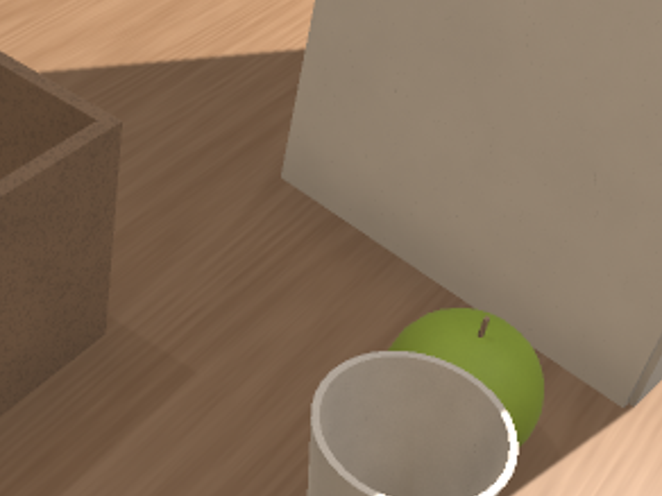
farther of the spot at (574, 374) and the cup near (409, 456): the spot at (574, 374)
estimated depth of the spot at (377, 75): 60.5 centimeters
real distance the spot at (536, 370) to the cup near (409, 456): 6.7 centimeters
